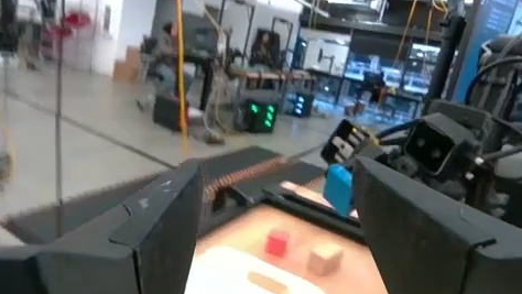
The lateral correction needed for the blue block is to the right.
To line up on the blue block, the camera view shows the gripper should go down.
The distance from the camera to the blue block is 368 mm.
